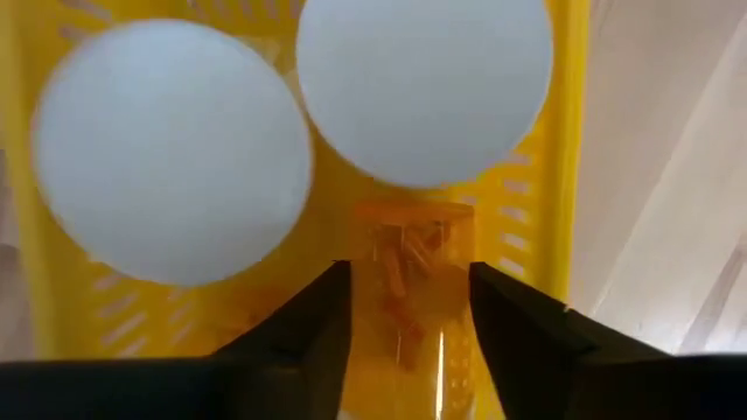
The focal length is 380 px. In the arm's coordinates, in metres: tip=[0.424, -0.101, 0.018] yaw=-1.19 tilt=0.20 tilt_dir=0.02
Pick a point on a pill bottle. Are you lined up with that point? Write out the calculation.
Pill bottle: pixel (411, 291)
Spot straight below the gripper: (416, 276)
Error right in the picture ≈ -0.004 m
Error up in the picture ≈ 0.001 m
Picture right, in the arm's axes = (cos(yaw), sin(yaw)) = (cos(-1.19), sin(-1.19)) = (0.372, -0.928)
Picture up, in the arm's axes = (-sin(yaw), cos(yaw)) = (0.928, 0.372)
Move = error right · picture right + error up · picture up = -0.004 · (0.372, -0.928) + 0.001 · (0.928, 0.372) = (-0.001, 0.004) m
Target = tip + move = (0.424, -0.101) + (-0.001, 0.004) = (0.423, -0.097) m
Distance to move = √((-0.001)² + 0.004²) = 0.004 m
Lined up (within 0.02 m)? 0.004 < 0.02, so yes
